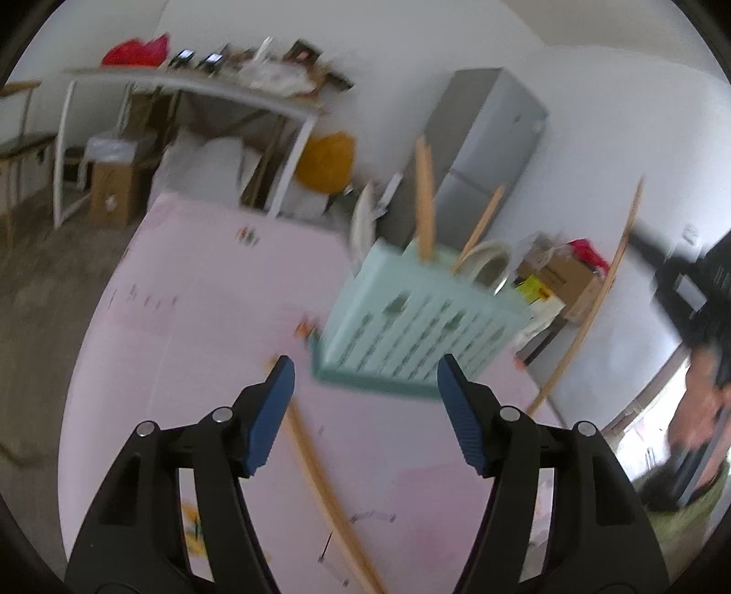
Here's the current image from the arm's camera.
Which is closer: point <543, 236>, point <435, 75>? Point <543, 236>
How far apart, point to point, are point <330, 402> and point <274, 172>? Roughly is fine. Approx. 5 ft
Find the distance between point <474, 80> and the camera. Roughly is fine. Approx. 5 ft
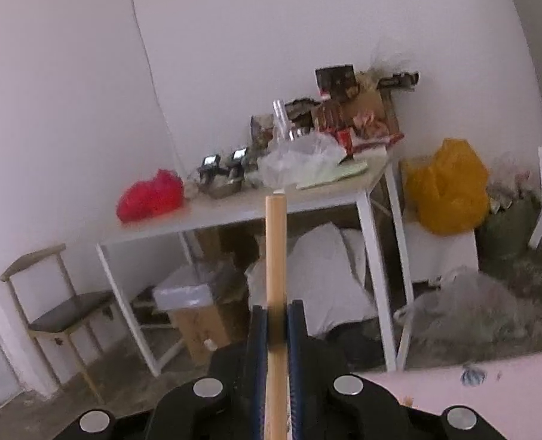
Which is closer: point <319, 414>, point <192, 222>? Point <319, 414>
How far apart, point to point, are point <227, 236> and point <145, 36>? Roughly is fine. Approx. 6 ft
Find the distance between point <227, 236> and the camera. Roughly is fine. Approx. 7 ft
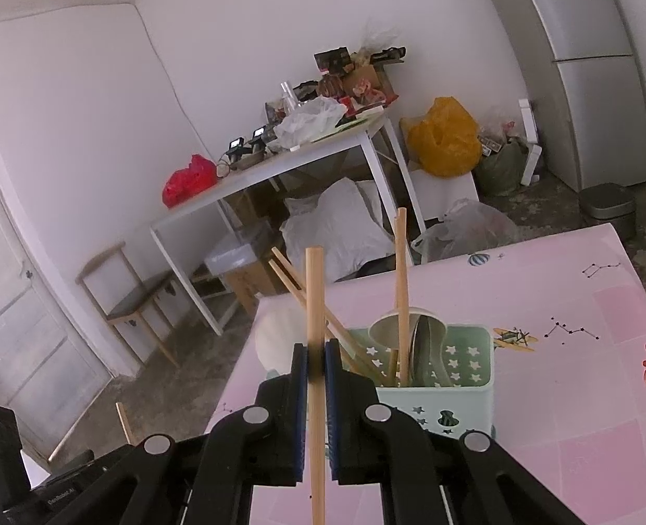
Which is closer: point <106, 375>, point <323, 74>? Point <323, 74>
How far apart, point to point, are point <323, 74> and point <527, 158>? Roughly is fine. Approx. 4 ft
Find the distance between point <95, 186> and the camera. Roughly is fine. Approx. 5 ft
